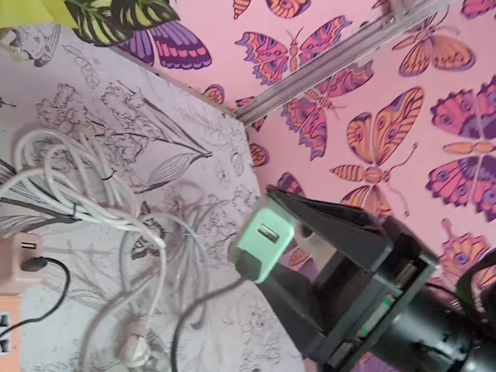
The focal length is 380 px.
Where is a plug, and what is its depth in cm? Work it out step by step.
Location: (17, 251)
Edge pixels: (18, 233), (18, 293)
Size in the image = 293 − 233 = 60 px
Actual size ≈ 4.7 cm
Distance from the camera = focal length × actual size ÷ size in the image = 380 × 4.7 ÷ 60 = 29.8 cm
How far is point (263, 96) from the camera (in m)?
0.90
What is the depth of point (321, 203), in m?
0.26
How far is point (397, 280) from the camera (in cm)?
22.2
